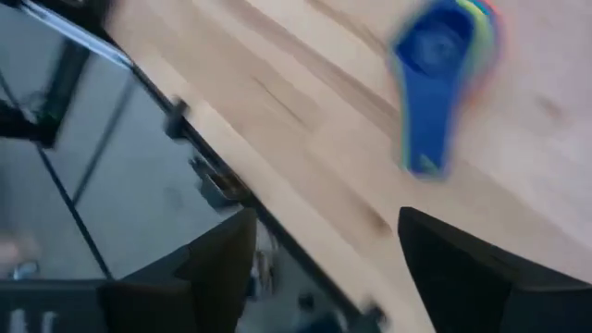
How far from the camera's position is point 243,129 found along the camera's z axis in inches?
15.55

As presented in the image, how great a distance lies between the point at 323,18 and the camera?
34.1cm

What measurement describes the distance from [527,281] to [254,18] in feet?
1.33

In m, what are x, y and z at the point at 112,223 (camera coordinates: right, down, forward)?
(-1.259, 0.372, 2.024)

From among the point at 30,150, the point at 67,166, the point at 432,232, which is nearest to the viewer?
the point at 432,232

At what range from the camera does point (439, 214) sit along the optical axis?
0.939 ft

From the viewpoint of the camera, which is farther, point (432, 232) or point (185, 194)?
point (185, 194)

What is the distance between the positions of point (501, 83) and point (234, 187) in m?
0.30

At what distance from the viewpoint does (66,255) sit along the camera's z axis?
2331 mm

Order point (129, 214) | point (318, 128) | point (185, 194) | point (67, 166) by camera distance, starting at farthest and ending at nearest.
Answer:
point (67, 166), point (129, 214), point (185, 194), point (318, 128)

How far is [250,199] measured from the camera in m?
0.39

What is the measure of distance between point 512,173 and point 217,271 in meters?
0.28

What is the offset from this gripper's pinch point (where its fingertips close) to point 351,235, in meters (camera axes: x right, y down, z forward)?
(0.049, 0.054, 0.218)

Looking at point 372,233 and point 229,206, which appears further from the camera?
point 229,206

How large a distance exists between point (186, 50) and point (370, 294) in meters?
0.41

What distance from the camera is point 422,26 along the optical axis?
0.23 m

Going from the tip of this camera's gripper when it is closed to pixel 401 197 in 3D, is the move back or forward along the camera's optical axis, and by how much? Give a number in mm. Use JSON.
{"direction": "forward", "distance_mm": 193}

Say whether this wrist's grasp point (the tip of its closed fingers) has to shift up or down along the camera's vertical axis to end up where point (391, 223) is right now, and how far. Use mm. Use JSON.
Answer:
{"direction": "down", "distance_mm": 38}

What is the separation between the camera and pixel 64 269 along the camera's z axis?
7.666 ft

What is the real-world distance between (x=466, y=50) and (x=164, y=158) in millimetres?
1792

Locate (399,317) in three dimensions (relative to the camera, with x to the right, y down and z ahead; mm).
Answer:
(104, 153, 305)

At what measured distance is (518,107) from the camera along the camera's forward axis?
0.841 ft

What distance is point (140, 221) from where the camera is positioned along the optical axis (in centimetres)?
188.0

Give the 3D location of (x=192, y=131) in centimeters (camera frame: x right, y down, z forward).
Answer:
(-15.4, -5.4, 44.0)

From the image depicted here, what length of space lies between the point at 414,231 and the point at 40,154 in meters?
3.30

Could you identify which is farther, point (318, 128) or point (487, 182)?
point (318, 128)

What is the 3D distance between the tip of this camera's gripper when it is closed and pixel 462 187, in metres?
0.22
